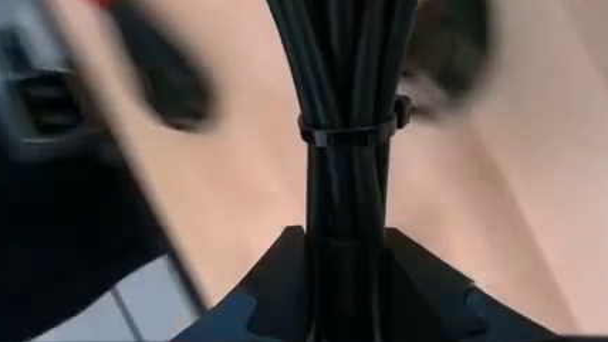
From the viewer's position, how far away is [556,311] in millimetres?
168

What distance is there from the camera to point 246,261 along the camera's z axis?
255 mm

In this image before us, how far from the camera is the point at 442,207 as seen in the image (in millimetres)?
181

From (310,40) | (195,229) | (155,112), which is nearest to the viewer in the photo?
(310,40)

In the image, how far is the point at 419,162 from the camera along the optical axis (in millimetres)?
180

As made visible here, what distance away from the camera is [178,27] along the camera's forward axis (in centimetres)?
23.1

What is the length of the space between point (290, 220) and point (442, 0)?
0.402 feet

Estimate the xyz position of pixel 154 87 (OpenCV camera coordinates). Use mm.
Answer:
(-78, -44, 236)

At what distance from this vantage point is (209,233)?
266 mm

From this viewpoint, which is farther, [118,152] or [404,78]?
[118,152]

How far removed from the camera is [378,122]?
0.086 metres

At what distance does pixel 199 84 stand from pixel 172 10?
0.040 m

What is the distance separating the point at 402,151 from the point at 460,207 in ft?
0.102

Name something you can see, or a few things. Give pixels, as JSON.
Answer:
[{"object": "thin black tie", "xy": [345, 134]}]

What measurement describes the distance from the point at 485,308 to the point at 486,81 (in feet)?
0.360

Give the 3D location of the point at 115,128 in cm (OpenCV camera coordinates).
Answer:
(-11.8, -2.7, 28.5)

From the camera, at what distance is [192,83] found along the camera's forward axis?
229mm

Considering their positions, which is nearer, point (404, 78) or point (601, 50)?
point (601, 50)
